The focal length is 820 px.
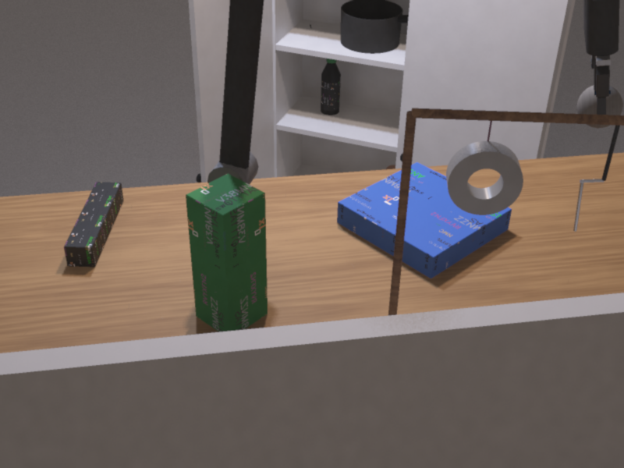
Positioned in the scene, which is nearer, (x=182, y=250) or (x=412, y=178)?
(x=182, y=250)

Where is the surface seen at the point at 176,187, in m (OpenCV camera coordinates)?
(-0.233, -0.080, 1.405)

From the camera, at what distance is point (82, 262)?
3.979 feet

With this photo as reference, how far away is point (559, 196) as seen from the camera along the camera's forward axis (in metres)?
1.400

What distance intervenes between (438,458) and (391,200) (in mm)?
716

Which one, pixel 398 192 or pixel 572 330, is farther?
pixel 398 192

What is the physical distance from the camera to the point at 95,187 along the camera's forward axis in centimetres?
133.1

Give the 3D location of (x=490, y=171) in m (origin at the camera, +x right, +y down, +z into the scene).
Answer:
(0.320, -0.113, 1.467)

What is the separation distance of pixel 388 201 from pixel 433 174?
0.394ft

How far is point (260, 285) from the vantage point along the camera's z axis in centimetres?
109.6

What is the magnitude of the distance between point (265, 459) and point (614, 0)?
56.8cm

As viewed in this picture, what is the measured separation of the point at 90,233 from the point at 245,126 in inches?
12.77

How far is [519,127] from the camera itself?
213.3 centimetres

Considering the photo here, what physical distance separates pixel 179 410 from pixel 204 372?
38mm

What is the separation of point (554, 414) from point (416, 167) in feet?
2.664

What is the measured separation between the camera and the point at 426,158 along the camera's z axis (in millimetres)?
2280

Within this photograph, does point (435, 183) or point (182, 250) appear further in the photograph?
point (435, 183)

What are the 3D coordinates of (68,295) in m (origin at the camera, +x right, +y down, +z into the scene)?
(-0.347, 0.087, 1.164)

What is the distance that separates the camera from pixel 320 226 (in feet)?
4.314

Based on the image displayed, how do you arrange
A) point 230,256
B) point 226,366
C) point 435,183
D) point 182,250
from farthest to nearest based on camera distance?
point 435,183 > point 182,250 > point 230,256 > point 226,366

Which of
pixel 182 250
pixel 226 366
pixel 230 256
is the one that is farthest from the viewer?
pixel 182 250

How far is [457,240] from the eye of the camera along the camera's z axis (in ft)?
4.000

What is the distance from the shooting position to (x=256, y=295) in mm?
1097
